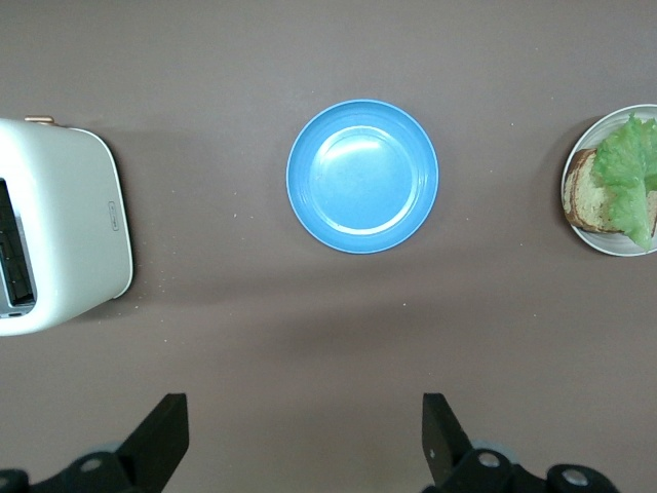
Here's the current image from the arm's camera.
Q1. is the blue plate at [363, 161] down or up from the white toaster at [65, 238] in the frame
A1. up

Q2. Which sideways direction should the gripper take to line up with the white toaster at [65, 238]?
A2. left

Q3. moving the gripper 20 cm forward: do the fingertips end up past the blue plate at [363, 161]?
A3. nope

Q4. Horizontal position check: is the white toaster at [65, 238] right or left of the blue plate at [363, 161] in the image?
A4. left

